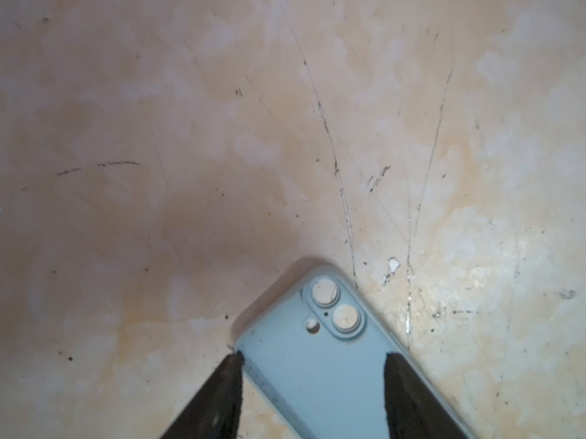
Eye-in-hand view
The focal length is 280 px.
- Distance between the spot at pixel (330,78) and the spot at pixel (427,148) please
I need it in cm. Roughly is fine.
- The distance is about 6 centimeters.
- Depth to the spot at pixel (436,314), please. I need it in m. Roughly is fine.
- Maybe 0.15 meters.
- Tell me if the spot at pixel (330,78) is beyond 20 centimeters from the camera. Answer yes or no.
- No
